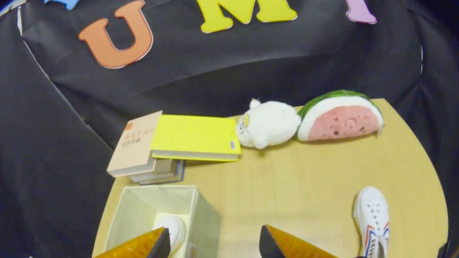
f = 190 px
closer to camera: the white plush toy at (x=268, y=124) or the open box at (x=202, y=232)?
Answer: open box
Grasp planning: width of the white plush toy at (x=268, y=124) (cm)? Round it. Number only.
Answer: 18
From the camera, how far is the watermelon-slice cushion at (x=340, y=115) (cm)? Round it. Number only.
Answer: 42
Give an estimate of the distance between the open box at (x=202, y=232) and the watermelon-slice cushion at (x=340, y=115). Report lengths in cm. Round it. Number only.
Answer: 48
